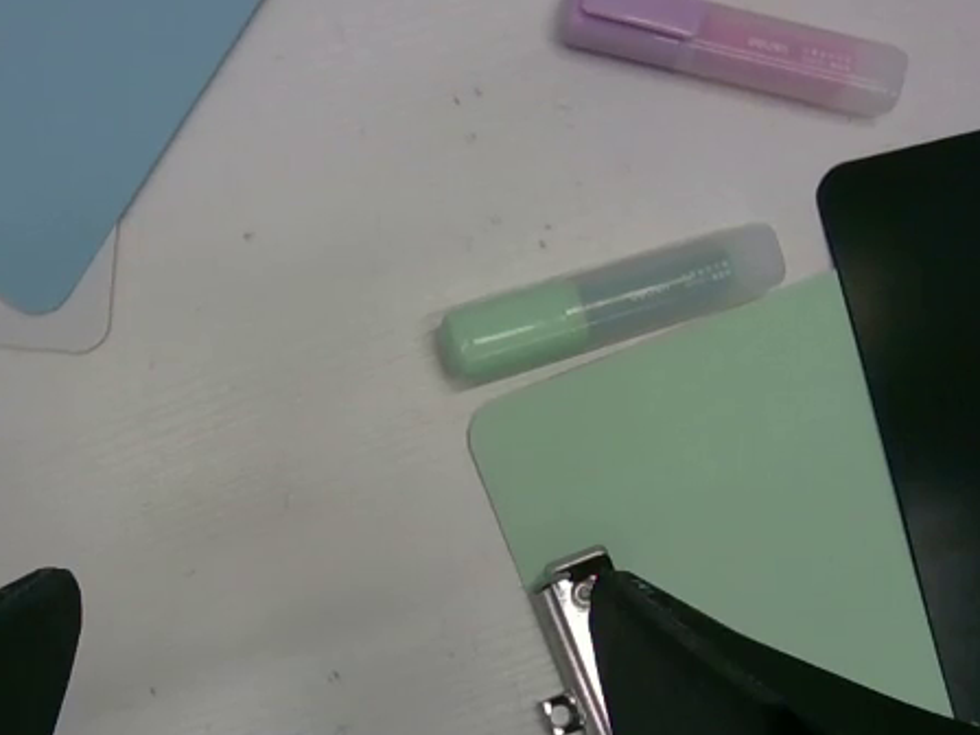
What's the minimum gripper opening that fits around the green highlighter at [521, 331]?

Around 1.0 in

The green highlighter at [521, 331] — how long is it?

Around 4.8 in

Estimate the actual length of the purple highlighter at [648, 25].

Around 4.7 in

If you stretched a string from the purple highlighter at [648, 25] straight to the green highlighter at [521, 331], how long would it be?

Around 4.4 in

